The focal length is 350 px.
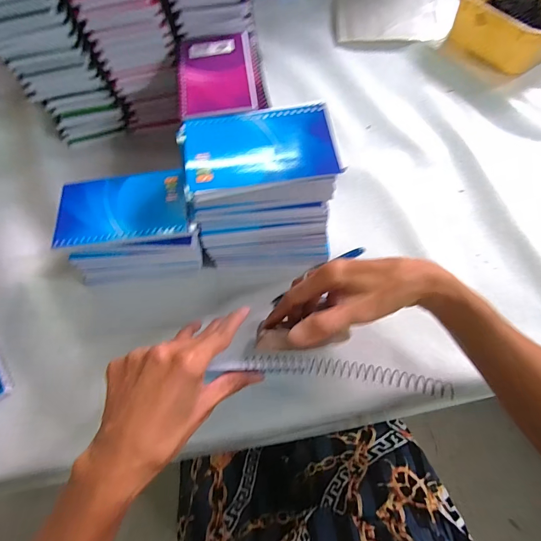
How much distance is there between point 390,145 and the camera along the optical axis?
1.591 feet

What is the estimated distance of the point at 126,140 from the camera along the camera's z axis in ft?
1.703

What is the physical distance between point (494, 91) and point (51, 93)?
2.063 ft

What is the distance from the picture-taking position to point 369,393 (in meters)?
0.331

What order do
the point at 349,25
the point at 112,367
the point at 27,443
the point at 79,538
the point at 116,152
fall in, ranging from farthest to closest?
the point at 349,25
the point at 116,152
the point at 27,443
the point at 112,367
the point at 79,538

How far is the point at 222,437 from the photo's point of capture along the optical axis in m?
0.338

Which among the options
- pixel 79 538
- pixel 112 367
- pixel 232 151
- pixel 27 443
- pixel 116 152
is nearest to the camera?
pixel 79 538

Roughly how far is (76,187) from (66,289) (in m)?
0.117

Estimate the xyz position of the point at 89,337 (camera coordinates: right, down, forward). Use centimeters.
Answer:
(-19.9, 7.4, 38.2)

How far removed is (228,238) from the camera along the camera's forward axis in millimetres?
371

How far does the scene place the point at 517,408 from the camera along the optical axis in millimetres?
284

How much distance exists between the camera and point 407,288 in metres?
0.267

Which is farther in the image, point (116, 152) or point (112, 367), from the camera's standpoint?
point (116, 152)

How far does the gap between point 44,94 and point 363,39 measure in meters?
0.495

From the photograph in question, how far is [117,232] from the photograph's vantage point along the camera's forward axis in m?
0.341

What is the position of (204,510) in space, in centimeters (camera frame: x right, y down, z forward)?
(-8.4, 30.5, 44.1)

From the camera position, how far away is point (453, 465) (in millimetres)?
1018

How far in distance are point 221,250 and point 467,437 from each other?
1.016 m

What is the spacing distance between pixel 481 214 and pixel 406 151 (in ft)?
0.426

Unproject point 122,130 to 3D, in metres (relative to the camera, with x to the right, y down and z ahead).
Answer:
(-0.223, -0.211, 0.523)

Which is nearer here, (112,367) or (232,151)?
(112,367)

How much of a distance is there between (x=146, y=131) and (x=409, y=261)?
1.425 feet
